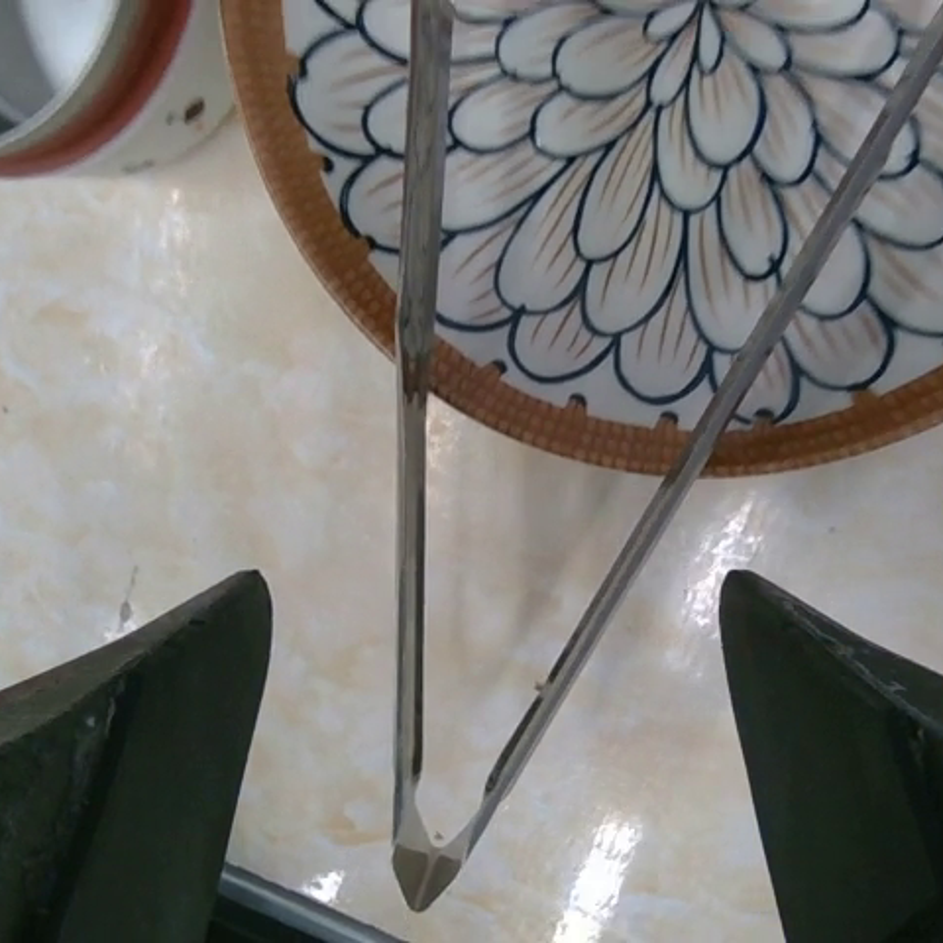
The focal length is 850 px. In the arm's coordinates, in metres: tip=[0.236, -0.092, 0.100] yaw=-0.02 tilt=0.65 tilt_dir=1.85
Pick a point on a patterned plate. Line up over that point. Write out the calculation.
Patterned plate: pixel (665, 116)
Going straight down, the gripper lands at: (572, 472)
Error right in the picture ≈ 0.021 m
Error up in the picture ≈ 0.088 m
Picture right, in the arm's axes = (cos(yaw), sin(yaw)) = (cos(-0.02), sin(-0.02)) = (1.000, -0.020)
Picture up, in the arm's axes = (-sin(yaw), cos(yaw)) = (0.020, 1.000)
Move = error right × picture right + error up × picture up = 0.021 × (1.000, -0.020) + 0.088 × (0.020, 1.000) = (0.023, 0.088) m
Target = tip + move = (0.236, -0.092) + (0.023, 0.088) = (0.259, -0.004) m
Distance to move = √(0.023² + 0.088²) = 0.091 m
Already lined up (within 0.02 m)? 0.091 ≥ 0.02, so no
